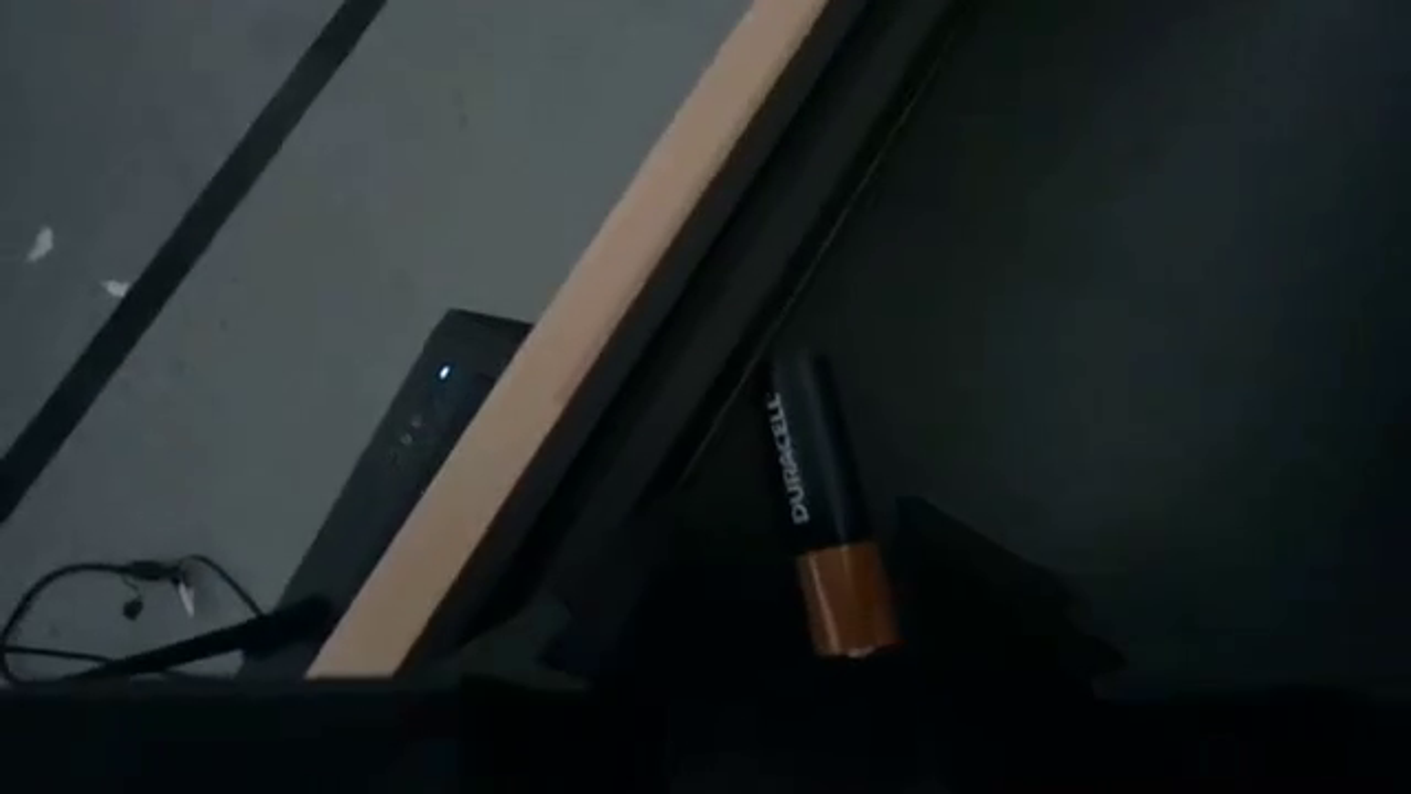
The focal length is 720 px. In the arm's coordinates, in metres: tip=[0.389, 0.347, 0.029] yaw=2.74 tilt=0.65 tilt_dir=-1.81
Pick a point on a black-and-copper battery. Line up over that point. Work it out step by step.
Black-and-copper battery: pixel (821, 523)
Going straight down, the gripper lands at: (778, 535)
Gap right in the image ≈ 0.007 m
Gap up in the image ≈ 0.002 m
Image right, in the arm's axes = (cos(yaw), sin(yaw)) = (cos(2.74), sin(2.74)) = (-0.920, 0.391)
Image up, in the arm's axes = (-sin(yaw), cos(yaw)) = (-0.391, -0.920)
Move = gap right × image right + gap up × image up = 0.007 × (-0.920, 0.391) + 0.002 × (-0.391, -0.920) = (-0.007, 0.001) m
Goal = tip + move = (0.389, 0.347) + (-0.007, 0.001) = (0.382, 0.348) m
Distance to move = √((-0.007)² + 0.001²) = 0.007 m
Lined up already (within 0.02 m)? 0.007 < 0.02, so yes
